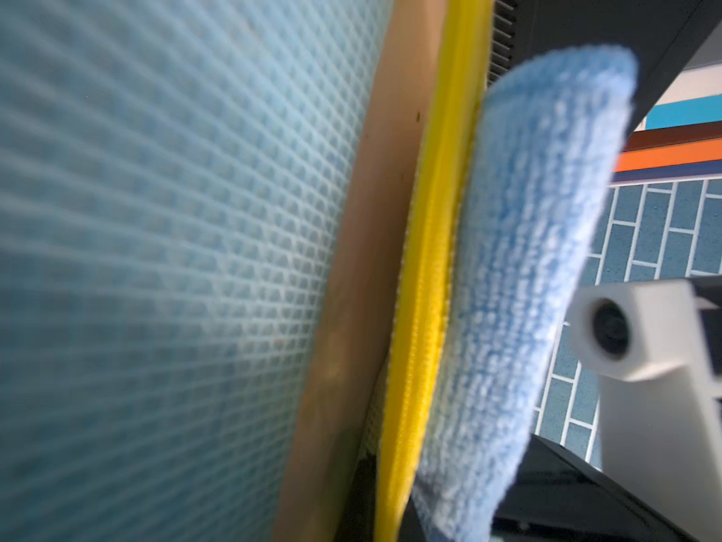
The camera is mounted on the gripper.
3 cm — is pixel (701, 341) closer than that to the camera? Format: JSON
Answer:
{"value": false}
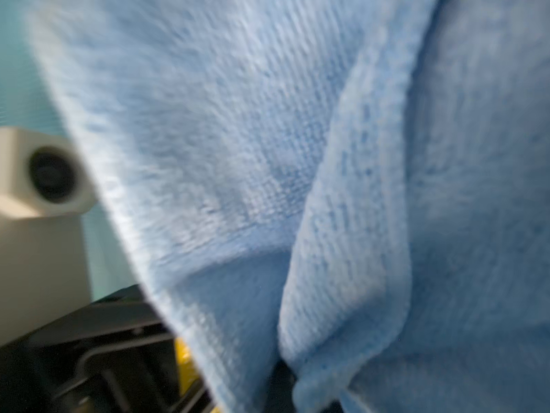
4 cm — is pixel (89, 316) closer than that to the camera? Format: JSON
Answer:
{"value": false}
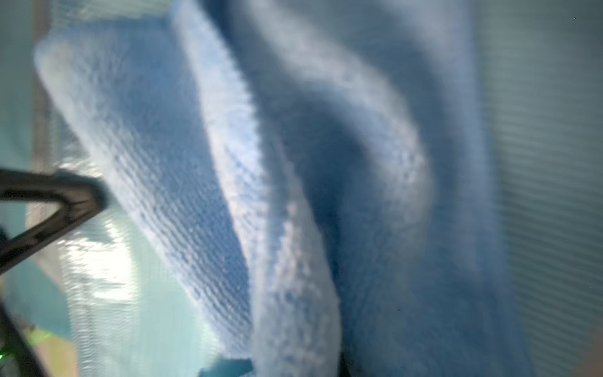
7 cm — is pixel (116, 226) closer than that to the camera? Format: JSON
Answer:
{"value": false}
